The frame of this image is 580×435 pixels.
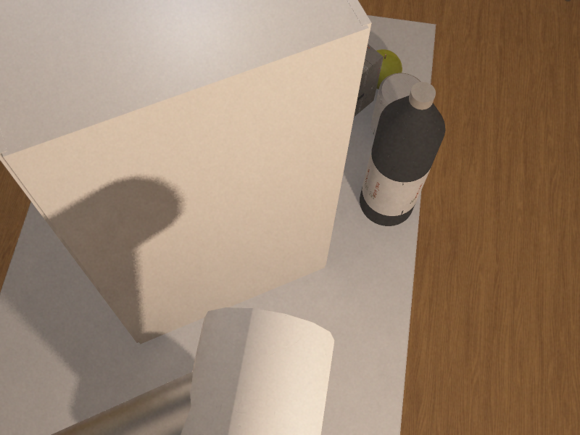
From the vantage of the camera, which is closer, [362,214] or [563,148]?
[362,214]

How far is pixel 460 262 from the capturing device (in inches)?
81.31

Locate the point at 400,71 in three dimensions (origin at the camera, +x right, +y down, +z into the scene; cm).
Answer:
(18.7, -24.7, 118.9)

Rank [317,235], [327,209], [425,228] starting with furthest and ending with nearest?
[425,228]
[317,235]
[327,209]

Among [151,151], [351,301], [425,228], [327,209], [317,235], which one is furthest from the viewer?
[425,228]

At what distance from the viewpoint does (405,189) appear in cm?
100.1

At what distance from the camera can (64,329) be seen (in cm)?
104.4

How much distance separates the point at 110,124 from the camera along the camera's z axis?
53.7 centimetres

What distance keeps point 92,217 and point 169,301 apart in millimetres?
305

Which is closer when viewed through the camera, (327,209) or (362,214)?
(327,209)

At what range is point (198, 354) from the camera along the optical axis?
1.721 feet

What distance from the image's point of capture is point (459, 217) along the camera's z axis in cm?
212.4

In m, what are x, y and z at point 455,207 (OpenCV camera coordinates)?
(0.502, -0.030, 2.136)

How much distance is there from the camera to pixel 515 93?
2.308 meters

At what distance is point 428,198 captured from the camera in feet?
7.046

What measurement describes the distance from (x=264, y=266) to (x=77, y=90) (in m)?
0.475

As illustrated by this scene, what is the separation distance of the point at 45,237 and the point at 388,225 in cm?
54.0

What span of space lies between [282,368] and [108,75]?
261 millimetres

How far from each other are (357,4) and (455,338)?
60.64 inches

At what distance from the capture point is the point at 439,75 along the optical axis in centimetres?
233.2

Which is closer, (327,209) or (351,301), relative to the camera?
(327,209)

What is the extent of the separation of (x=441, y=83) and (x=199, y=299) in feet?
5.188

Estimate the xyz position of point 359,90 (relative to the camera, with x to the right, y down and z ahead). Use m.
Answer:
(0.112, -0.204, 1.132)
